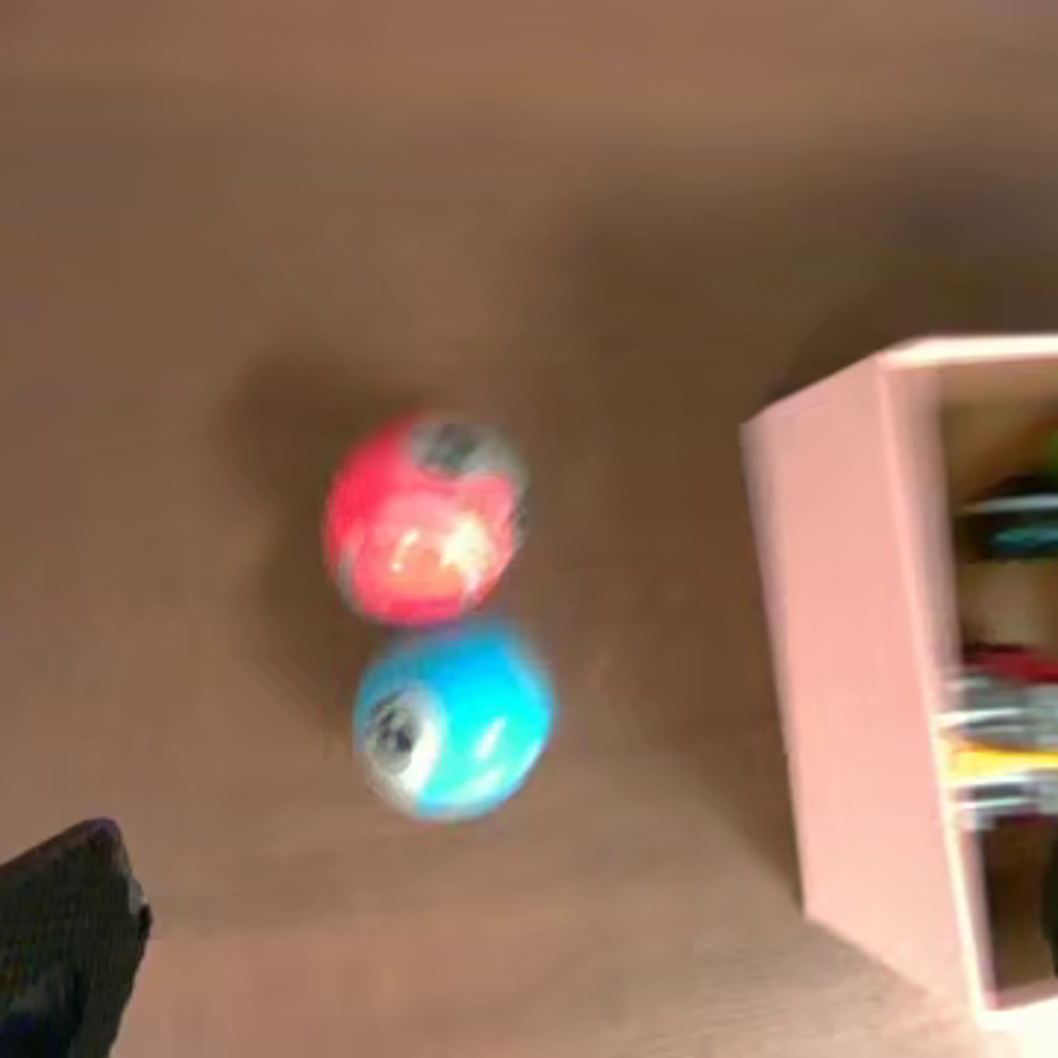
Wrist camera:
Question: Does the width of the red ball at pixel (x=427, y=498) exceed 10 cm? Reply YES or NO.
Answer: NO.

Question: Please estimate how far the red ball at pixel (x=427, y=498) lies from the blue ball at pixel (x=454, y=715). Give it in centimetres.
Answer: I'd say 6.2 cm.

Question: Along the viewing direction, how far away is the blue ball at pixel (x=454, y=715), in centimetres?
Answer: The camera is 27.0 cm from the blue ball at pixel (x=454, y=715).

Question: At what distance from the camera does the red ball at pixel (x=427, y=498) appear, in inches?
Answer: 10.8 in.

